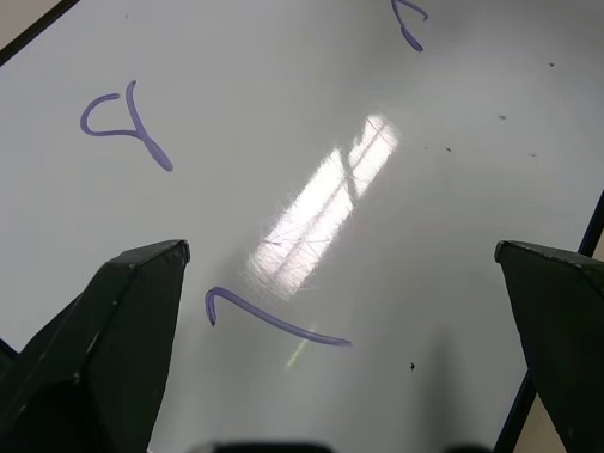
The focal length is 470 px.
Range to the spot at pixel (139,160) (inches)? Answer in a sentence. Seen from the camera, the spot at pixel (139,160) lies at a depth of 6.0 inches.
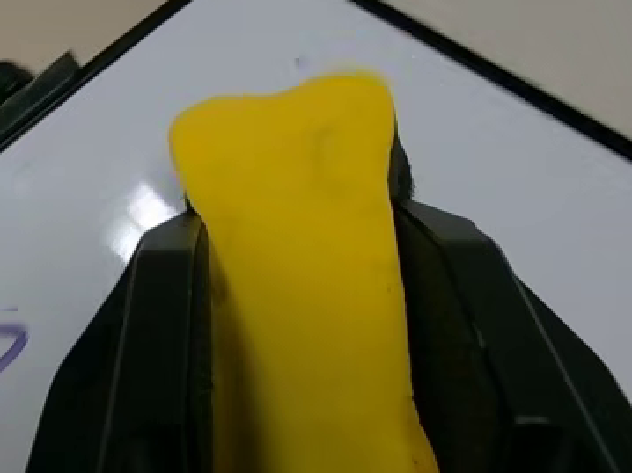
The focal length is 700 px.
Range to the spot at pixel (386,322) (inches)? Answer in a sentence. Seen from the camera, the spot at pixel (386,322) lies at a depth of 3.4 inches.
